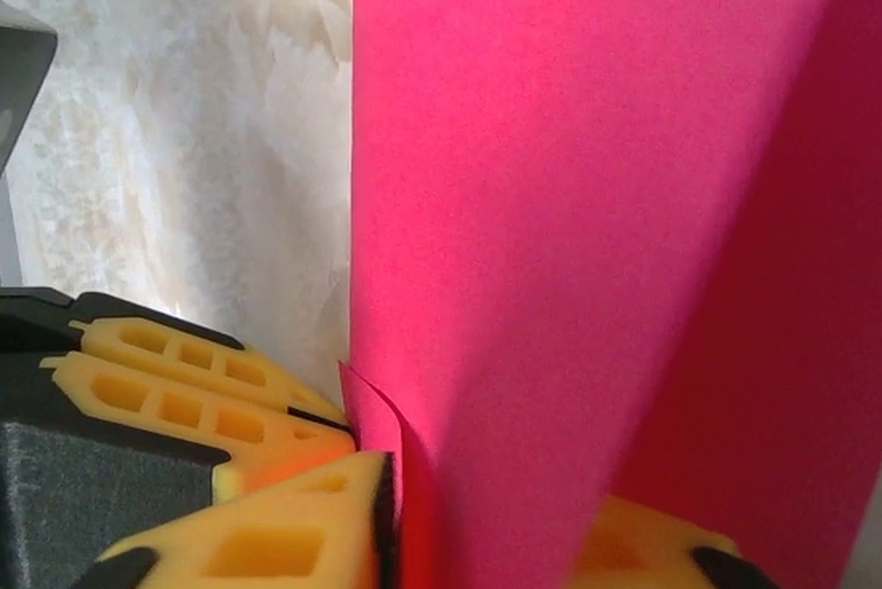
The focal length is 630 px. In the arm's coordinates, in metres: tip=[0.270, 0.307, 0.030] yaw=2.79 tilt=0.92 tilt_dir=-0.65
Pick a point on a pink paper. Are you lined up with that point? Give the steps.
Pink paper: pixel (587, 26)
Where the gripper would land if lowered straight down: (512, 440)
Error right in the image ≈ 0.015 m
Error up in the image ≈ 0.064 m
Image right, in the arm's axes = (cos(yaw), sin(yaw)) = (cos(2.79), sin(2.79)) = (-0.939, 0.344)
Image up, in the arm's axes = (-sin(yaw), cos(yaw)) = (-0.344, -0.939)
Move = error right · image right + error up · image up = 0.015 · (-0.939, 0.344) + 0.064 · (-0.344, -0.939) = (-0.036, -0.055) m
Goal = tip + move = (0.270, 0.307) + (-0.036, -0.055) = (0.234, 0.252) m
Length of the move = √((-0.036)² + (-0.055)²) = 0.066 m
Lined up (within 0.02 m)? 0.066 ≥ 0.02, so no
